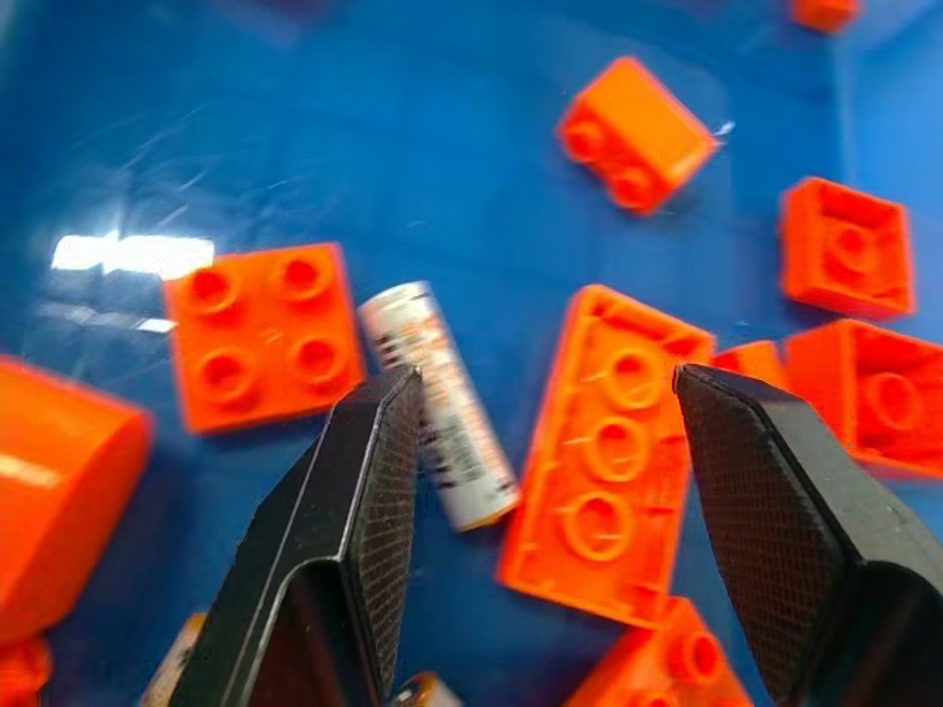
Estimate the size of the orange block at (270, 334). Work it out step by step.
Physical size: about 3.2 cm
Endpoints: (173, 353), (354, 319)
Size in the image = sqrt((354 - 173)^2 + (353 - 319)^2) = 184 px
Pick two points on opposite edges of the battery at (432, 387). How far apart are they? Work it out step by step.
Physical size: about 4.9 cm
Endpoints: (389, 288), (492, 522)
Size in the image = sqrt((492 - 389)^2 + (522 - 288)^2) = 256 px
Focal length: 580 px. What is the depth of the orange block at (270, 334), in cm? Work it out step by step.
Distance = focal length * physical size / size in the image = 580 * 3.2 / 184 = 10.1 cm
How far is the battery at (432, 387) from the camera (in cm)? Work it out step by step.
Distance = focal length * physical size / size in the image = 580 * 4.9 / 256 = 11.1 cm
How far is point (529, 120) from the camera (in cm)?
14.9
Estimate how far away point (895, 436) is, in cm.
13.0
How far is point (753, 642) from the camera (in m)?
0.075
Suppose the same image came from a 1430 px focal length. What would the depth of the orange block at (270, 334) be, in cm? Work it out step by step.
Distance = focal length * physical size / size in the image = 1430 * 3.2 / 184 = 24.9 cm
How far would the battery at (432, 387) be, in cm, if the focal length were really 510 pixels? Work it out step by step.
Distance = focal length * physical size / size in the image = 510 * 4.9 / 256 = 9.8 cm
